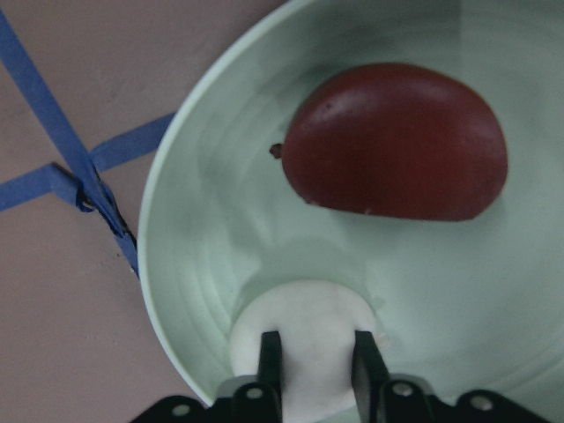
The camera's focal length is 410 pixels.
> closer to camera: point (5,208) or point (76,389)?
Looks like point (5,208).
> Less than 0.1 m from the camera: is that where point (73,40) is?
no
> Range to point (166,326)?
I'd say 0.156 m.
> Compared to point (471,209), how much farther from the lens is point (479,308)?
Just about 0.039 m.
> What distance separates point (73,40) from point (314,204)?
Close to 0.099 m.
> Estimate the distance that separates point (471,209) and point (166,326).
0.119 m
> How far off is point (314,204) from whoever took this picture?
The camera is 0.137 m from point (314,204).
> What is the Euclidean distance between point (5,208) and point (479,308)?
About 0.202 m.
